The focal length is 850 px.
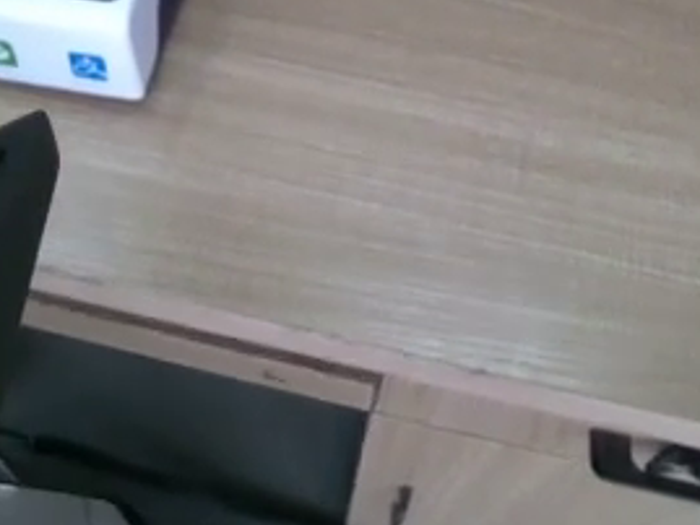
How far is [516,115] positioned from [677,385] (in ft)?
0.47

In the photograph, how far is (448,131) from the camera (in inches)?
16.00

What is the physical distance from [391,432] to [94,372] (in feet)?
2.07

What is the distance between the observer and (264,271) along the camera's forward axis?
1.218ft

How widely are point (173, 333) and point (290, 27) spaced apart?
6.86 inches

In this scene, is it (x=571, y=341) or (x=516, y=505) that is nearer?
(x=571, y=341)

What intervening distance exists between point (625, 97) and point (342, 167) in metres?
0.15

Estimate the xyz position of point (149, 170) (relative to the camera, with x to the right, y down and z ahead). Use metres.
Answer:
(-0.094, -0.043, 0.390)

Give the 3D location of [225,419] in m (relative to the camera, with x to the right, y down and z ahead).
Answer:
(-0.153, 0.189, 1.047)

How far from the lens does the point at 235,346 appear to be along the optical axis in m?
0.45

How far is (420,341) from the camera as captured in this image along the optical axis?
1.190ft

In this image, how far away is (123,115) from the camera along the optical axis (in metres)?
0.40

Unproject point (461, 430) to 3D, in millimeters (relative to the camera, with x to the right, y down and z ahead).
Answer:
(62, 92, 488)

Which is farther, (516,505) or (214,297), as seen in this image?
(516,505)

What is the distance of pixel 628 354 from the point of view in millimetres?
367

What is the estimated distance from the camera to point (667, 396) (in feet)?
1.18

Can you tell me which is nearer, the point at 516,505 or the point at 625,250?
the point at 625,250

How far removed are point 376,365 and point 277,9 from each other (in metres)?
0.19

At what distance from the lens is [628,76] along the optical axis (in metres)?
0.43

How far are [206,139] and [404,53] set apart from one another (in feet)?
0.36

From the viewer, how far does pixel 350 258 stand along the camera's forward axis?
0.38 m
